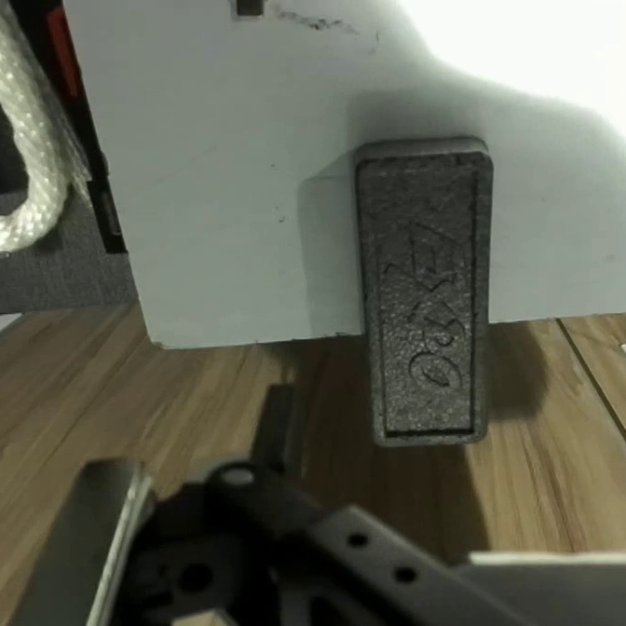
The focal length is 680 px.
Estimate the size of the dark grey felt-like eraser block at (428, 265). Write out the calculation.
True size: about 12.1 cm
Edge pixels: (422, 141), (437, 443)
Size in pixels = sqrt((437 - 422)^2 + (443 - 141)^2) = 302 px
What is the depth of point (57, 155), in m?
0.301
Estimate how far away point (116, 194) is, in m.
0.286
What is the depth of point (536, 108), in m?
0.261
